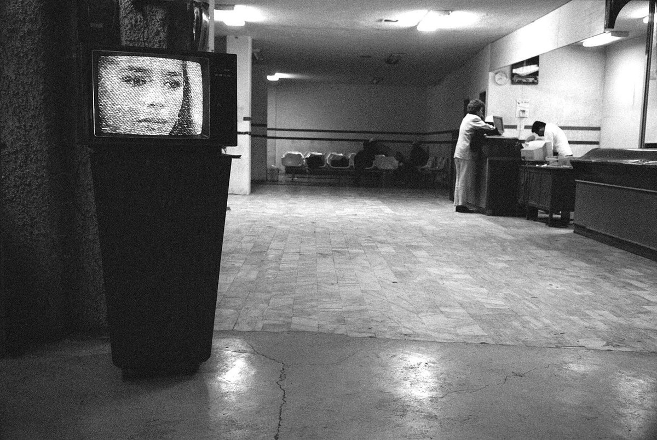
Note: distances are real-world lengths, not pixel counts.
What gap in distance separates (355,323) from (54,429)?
5.08 feet

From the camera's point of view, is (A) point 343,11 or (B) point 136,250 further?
(A) point 343,11

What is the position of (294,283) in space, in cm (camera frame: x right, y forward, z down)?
(-22, 398, 41)

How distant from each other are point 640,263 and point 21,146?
4617 millimetres

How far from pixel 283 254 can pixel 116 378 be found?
284cm

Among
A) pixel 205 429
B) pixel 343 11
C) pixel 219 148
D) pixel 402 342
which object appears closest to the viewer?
pixel 205 429

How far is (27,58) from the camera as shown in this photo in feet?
7.99

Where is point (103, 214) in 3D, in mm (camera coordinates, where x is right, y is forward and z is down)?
(-778, 2102, -19)

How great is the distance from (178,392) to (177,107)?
3.29 feet

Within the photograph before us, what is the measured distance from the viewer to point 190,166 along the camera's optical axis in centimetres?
214

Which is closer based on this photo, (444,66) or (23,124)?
(23,124)

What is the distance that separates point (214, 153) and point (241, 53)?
920cm

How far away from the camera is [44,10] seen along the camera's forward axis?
2.44 meters

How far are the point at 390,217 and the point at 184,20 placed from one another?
18.5 ft

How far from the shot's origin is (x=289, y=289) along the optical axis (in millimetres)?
3789

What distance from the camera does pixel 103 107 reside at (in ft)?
6.75

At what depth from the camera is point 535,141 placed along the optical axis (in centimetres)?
848

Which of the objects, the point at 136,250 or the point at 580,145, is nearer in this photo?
the point at 136,250

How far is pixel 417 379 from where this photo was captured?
7.54 ft

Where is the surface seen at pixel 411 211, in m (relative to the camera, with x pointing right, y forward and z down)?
(1.20, 8.73, -0.13)

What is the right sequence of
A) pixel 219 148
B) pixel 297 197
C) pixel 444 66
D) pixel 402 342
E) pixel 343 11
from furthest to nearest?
pixel 444 66 → pixel 297 197 → pixel 343 11 → pixel 402 342 → pixel 219 148

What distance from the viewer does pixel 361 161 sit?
14133 millimetres

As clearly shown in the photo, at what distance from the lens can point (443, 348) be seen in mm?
2672
